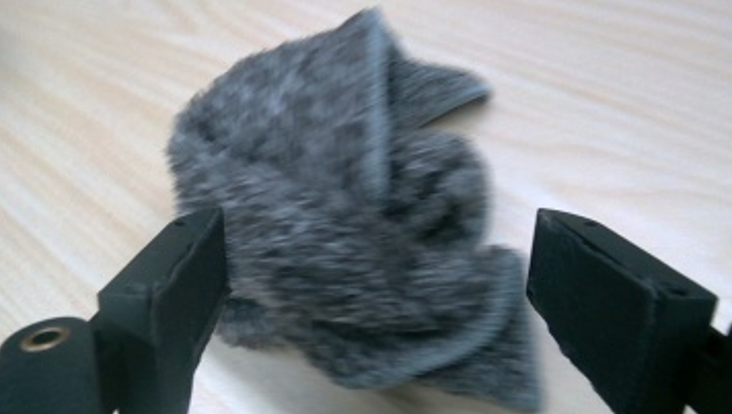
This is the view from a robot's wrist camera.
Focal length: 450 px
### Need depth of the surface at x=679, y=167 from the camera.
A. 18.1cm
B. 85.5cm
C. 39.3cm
A.

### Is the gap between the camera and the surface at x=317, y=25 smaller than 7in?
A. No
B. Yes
A.

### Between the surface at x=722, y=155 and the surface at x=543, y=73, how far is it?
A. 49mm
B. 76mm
B.

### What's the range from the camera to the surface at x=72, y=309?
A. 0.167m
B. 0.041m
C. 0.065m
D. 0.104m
A.

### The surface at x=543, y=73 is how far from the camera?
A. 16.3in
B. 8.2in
B.

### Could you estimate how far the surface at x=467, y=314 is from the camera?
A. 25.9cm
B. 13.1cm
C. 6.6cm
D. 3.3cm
B.

